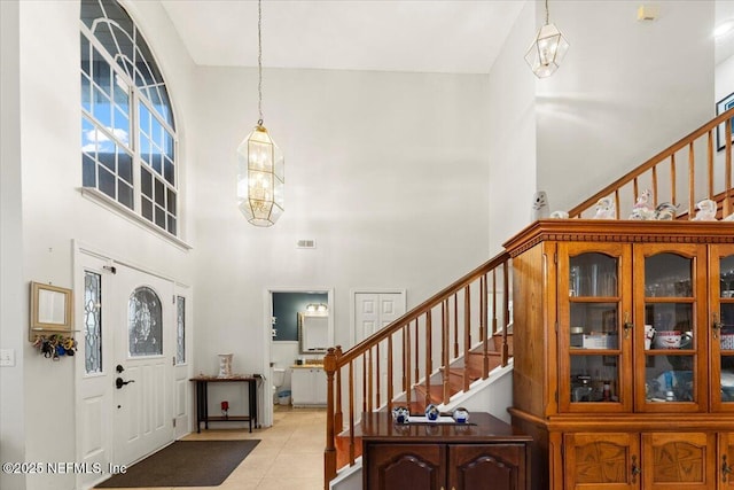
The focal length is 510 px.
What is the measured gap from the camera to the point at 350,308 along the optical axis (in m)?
7.16

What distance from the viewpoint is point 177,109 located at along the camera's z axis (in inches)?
264

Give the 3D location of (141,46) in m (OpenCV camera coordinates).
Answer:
(-2.59, -2.28, 5.84)

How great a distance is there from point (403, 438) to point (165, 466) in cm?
327

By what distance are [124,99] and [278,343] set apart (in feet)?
18.4

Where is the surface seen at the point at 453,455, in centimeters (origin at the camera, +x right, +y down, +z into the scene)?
(49, 118, 286)

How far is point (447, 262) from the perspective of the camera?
7215 millimetres

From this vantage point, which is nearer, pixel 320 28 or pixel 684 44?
pixel 684 44

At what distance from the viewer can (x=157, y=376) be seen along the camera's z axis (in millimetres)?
5734

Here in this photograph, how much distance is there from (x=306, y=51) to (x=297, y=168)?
159 cm

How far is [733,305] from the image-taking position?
3.09 m

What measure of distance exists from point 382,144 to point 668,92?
3.55 meters

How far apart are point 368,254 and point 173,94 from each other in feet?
10.9

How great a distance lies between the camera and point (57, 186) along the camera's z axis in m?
3.87

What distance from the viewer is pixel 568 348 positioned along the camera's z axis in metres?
2.99

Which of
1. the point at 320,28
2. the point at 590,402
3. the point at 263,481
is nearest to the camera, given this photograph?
the point at 590,402

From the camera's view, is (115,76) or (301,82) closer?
(115,76)

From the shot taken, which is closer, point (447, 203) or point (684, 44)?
point (684, 44)

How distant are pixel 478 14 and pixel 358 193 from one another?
2.76m

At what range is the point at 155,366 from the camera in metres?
5.67

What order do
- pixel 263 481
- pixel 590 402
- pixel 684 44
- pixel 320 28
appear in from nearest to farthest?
pixel 590 402, pixel 263 481, pixel 684 44, pixel 320 28

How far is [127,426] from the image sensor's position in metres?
4.99

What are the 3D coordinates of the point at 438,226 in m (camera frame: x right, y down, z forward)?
(1.02, -0.26, 7.26)
